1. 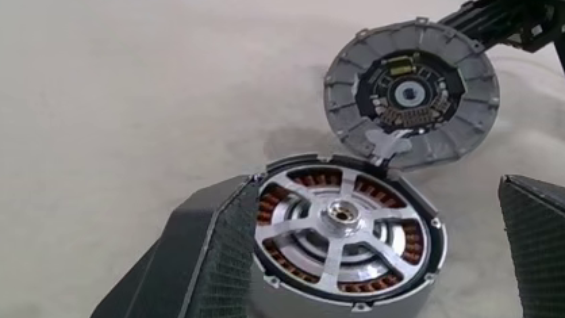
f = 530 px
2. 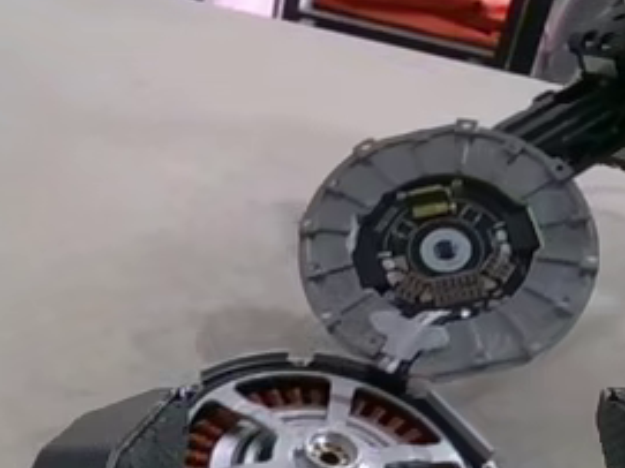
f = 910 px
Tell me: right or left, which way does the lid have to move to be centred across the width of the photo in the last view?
Left.

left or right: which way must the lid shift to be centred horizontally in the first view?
Left.

